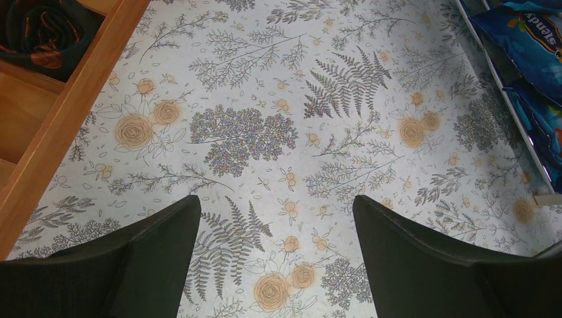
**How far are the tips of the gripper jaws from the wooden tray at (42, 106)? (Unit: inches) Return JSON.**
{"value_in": 11.7}

